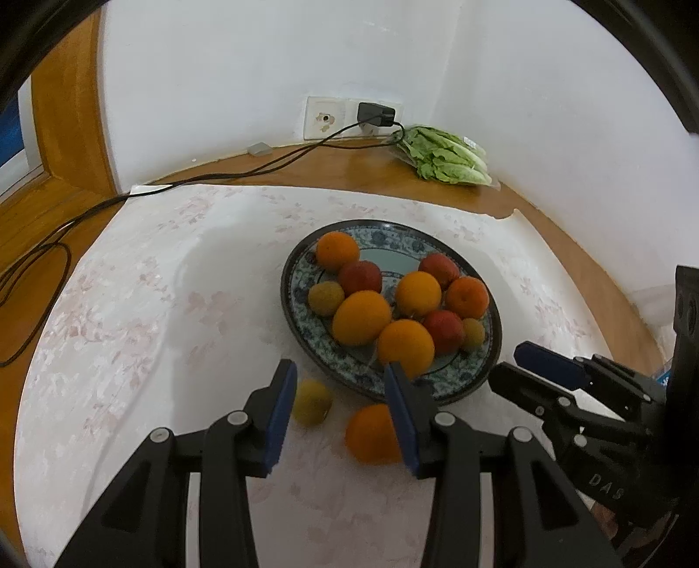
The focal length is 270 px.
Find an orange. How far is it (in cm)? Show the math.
Pixel: (336, 249)
Endpoints: (316, 261), (354, 239)
Size in the image = sqrt((354 - 316)**2 + (261 - 239)**2) = 44 px
Real size ~ 3.3 cm
Distance from the camera = focal length * real size / size in the image = 270 * 3.3 / 44 = 20.2 cm
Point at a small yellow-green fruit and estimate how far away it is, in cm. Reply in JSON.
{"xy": [314, 399], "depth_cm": 13.2}
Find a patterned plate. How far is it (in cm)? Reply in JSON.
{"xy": [396, 247], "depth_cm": 24.7}
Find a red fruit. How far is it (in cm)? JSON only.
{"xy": [442, 324], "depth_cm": 16.2}
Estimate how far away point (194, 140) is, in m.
0.306
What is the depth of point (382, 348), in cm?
14.8
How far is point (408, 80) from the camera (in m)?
0.455
